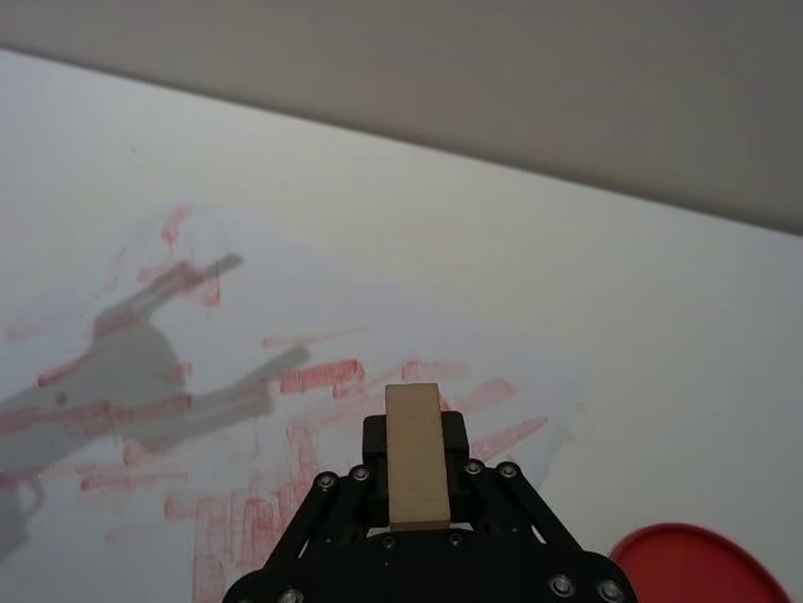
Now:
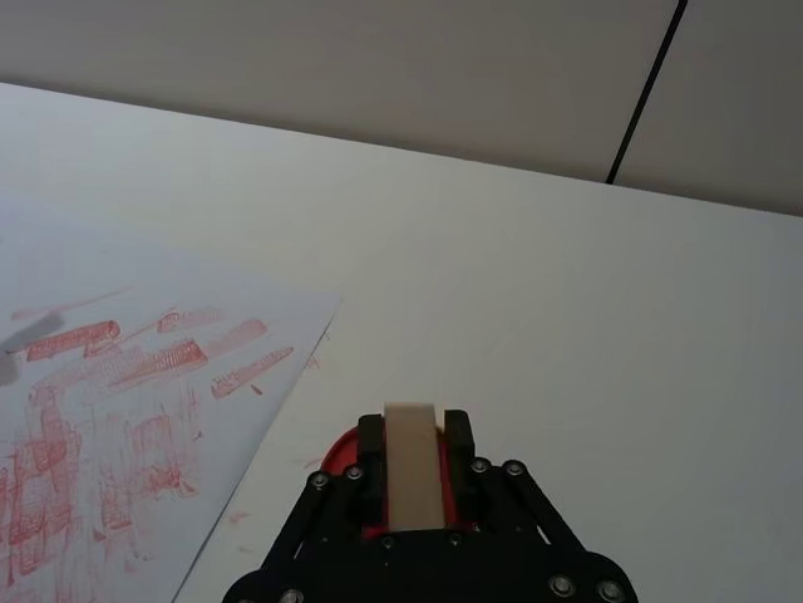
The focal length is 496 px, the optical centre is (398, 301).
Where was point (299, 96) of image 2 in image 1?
[531, 135]
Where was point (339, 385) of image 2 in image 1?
[602, 470]
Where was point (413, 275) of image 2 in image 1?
[670, 348]
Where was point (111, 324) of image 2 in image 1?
[355, 364]
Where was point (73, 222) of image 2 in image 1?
[308, 250]
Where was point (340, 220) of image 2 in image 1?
[579, 274]
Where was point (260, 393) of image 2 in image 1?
hidden
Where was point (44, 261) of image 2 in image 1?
[286, 288]
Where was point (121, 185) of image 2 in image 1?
[349, 214]
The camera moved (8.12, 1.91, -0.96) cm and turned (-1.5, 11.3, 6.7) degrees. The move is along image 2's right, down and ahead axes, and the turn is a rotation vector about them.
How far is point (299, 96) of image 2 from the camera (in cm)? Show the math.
Match in image 1: (531, 135)
Lens distortion: small
Corrected for the turn = (531, 135) rotated by (1.5, -11.3, -6.7) degrees = (411, 117)
Parallax in x = 411 - 299 = 112 px
Pixels from centre = 411 - 398 = 13 px
Depth = (focal length * move right - pixels from centre * move ahead) / parallax = (496 * 8.12 - 13 * (-0.96)) / 112 = (4027.52 - (-12.48)) / 112 = 4040 / 112 = 36.1 cm
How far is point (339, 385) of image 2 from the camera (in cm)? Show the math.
Match in image 1: (602, 470)
Lens distortion: small
Corrected for the turn = (602, 470) rotated by (1.5, -11.3, -6.7) degrees = (510, 428)
Parallax in x = 510 - 339 = 171 px
Pixels from centre = 510 - 398 = 112 px
Depth = (focal length * move right - pixels from centre * move ahead) / parallax = (496 * 8.12 - 112 * (-0.96)) / 171 = (4027.52 - (-107.52)) / 171 = 4135.04 / 171 = 24.2 cm
